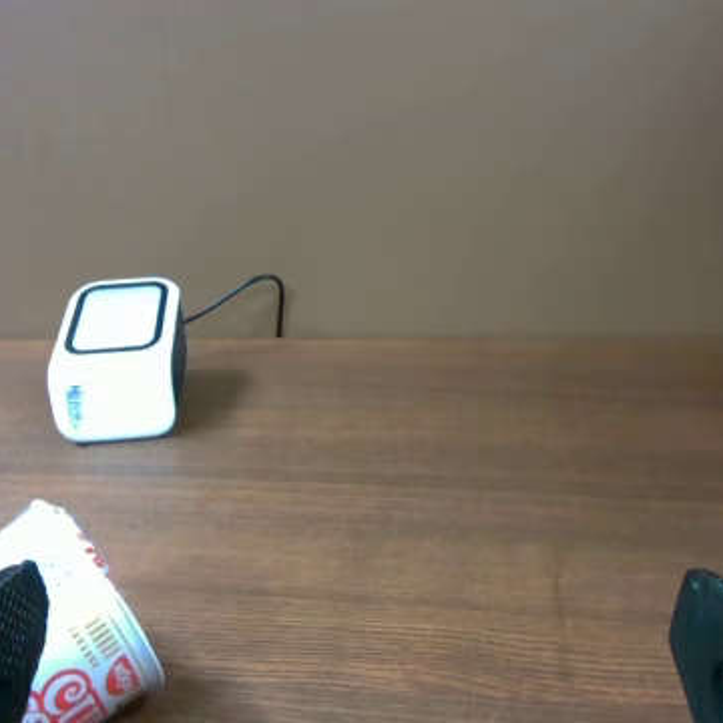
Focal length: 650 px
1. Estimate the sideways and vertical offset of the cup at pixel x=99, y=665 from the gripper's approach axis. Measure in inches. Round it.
4 inches left, then 5 inches down
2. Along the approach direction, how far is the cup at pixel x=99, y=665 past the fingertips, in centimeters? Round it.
about 10 centimeters
